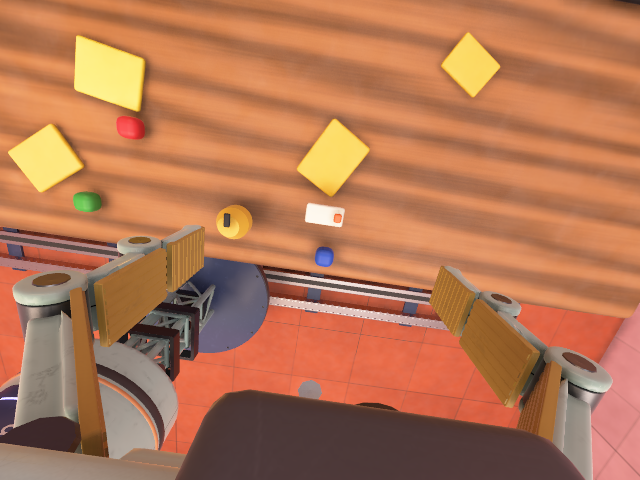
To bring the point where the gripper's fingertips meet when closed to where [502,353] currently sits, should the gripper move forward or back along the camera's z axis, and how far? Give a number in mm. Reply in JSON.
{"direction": "back", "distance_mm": 75}

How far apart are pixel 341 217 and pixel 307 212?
0.045 m

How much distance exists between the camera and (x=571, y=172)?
0.371 meters

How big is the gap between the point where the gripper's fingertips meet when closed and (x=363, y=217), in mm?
211

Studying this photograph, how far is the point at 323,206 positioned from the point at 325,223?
0.89 inches

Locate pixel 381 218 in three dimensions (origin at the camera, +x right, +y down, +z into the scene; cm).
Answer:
(9.1, -3.2, 39.8)

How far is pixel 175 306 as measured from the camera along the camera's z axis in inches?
29.47

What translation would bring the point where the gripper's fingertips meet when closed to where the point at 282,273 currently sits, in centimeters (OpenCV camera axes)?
(-16.4, 12.7, 96.7)

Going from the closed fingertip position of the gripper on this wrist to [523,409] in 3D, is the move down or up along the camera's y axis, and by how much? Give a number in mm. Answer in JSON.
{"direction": "down", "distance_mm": 56}

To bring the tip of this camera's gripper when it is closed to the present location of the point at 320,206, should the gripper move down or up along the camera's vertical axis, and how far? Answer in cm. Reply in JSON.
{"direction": "up", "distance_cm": 6.2}

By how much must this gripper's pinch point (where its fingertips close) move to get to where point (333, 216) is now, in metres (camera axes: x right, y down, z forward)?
(0.017, -0.050, 0.145)

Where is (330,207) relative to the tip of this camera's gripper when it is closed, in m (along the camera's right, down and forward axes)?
(0.013, -0.061, 0.142)

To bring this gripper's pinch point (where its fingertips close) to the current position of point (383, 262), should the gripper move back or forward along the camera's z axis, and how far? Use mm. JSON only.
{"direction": "forward", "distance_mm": 215}

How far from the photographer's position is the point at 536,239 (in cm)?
40.2

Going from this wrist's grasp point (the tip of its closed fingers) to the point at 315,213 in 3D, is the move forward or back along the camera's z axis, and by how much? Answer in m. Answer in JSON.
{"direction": "forward", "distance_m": 0.145}

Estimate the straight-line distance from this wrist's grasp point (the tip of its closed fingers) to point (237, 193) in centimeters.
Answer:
24.0

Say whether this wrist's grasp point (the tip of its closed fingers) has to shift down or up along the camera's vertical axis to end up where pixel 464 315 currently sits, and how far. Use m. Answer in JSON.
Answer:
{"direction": "down", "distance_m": 0.028}

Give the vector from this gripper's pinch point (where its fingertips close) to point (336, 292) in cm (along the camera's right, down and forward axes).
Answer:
(7.5, 22.0, 101.9)

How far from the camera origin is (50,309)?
99 millimetres

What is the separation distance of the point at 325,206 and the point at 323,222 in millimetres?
21
